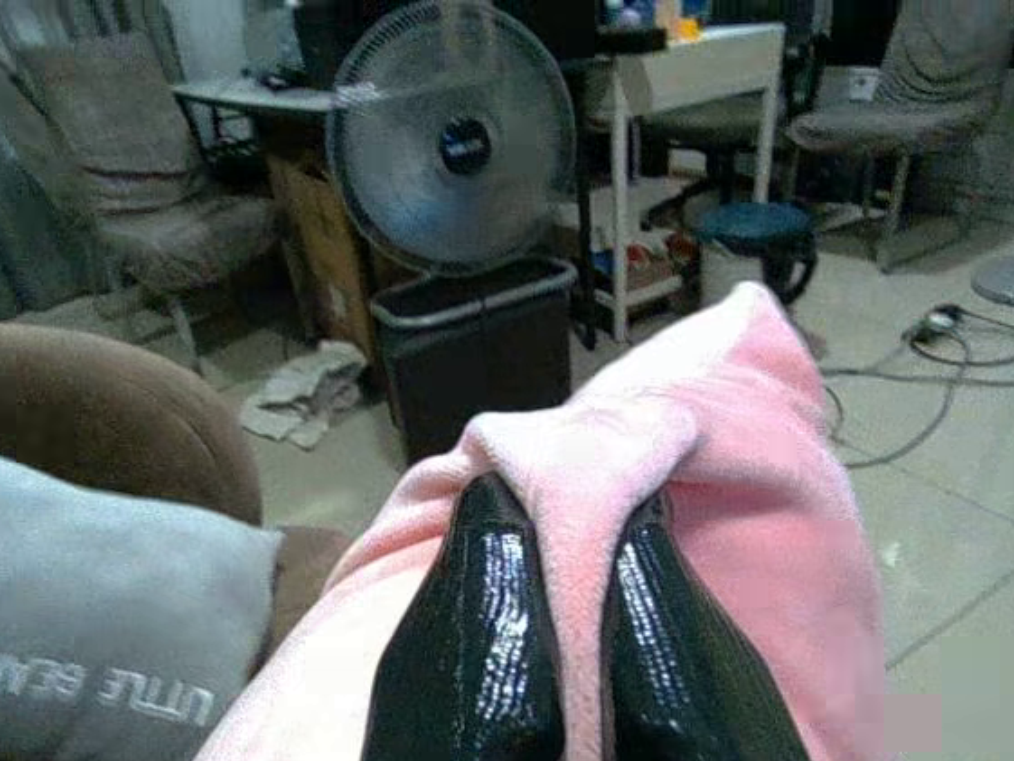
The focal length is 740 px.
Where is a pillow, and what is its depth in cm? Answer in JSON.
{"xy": [91, 624], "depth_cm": 50.9}
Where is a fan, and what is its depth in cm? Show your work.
Pixel: (449, 125)
Edges: (328, 138), (573, 138)
Span in the image = 573 - 328 = 245 px
Real span ≈ 44.0 cm
Distance = focal length × real span / span in the image = 740 × 44.0 / 245 = 132.9 cm
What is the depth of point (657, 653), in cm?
6.2
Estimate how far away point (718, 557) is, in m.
0.114
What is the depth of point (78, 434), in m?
0.682
